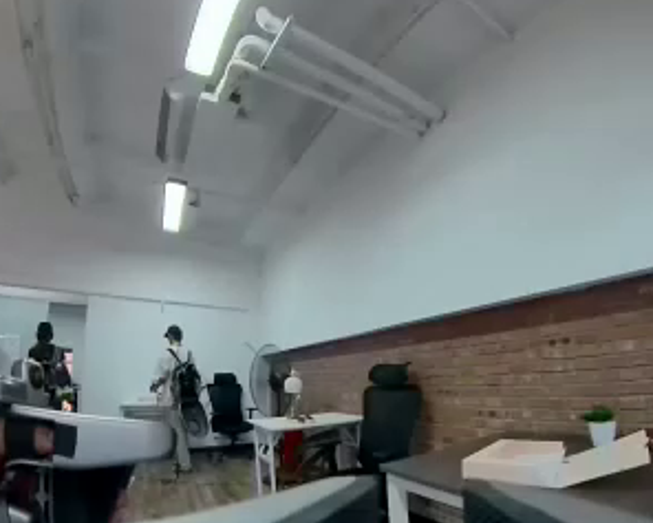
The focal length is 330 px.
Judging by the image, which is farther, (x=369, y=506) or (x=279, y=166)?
(x=279, y=166)

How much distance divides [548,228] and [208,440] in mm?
4833

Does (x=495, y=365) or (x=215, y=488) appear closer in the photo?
(x=495, y=365)

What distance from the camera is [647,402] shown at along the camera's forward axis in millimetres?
815

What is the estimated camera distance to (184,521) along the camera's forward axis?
0.235ft

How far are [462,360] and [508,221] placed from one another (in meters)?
0.857

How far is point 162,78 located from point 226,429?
4.016 metres

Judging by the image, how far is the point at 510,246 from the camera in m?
1.476

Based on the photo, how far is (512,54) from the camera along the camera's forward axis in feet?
5.570

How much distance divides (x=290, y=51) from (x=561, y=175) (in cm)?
163.5

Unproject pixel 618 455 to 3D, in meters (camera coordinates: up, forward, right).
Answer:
(-0.518, 0.568, 0.768)

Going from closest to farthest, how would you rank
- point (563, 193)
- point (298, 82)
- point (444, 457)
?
point (444, 457) → point (563, 193) → point (298, 82)

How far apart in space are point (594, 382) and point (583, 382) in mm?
53

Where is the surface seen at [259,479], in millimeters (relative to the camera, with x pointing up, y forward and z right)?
(-1638, 2308, -608)

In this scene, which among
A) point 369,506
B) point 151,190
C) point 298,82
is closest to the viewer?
point 369,506

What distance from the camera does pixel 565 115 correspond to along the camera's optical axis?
4.288 feet

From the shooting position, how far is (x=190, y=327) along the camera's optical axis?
15.837ft

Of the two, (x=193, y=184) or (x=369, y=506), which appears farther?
(x=193, y=184)

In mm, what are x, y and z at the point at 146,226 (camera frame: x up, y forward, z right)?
(564, 4999, -2660)

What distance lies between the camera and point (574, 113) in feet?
4.150

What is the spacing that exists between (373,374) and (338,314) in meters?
0.875

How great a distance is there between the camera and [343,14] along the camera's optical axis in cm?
207.2

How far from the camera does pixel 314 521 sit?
72 millimetres
